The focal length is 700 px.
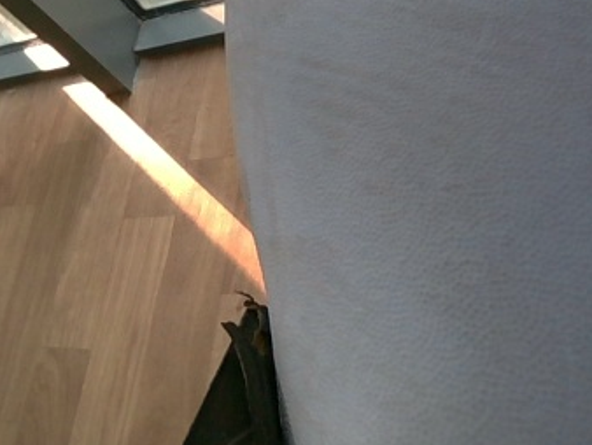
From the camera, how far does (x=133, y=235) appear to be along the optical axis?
1033mm

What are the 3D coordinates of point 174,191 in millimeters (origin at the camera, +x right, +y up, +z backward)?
(-184, 46, -1040)

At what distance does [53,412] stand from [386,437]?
974 millimetres

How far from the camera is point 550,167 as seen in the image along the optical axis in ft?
0.23

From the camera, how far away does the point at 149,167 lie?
1.08m

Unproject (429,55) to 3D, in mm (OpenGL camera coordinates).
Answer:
(14, 18, -75)

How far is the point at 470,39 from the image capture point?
74mm

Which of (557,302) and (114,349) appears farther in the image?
(114,349)

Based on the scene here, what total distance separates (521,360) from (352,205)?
0.02 meters

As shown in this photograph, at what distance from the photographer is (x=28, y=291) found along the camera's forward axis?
1076mm

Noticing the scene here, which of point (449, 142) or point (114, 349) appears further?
point (114, 349)

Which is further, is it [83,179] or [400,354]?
[83,179]

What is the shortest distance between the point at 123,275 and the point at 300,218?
967 millimetres

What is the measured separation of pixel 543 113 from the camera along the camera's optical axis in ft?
0.24

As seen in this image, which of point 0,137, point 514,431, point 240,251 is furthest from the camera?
point 0,137

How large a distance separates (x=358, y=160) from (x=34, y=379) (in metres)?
1.02

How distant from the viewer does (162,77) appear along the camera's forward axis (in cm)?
117.3

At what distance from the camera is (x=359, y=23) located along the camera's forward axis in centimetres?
7.8

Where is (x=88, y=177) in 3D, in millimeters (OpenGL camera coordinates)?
(-346, 74, -1136)

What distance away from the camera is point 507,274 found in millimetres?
70

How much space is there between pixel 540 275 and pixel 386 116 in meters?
0.02

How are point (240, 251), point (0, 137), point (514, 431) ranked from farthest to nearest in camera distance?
point (0, 137)
point (240, 251)
point (514, 431)

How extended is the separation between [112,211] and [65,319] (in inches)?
7.11
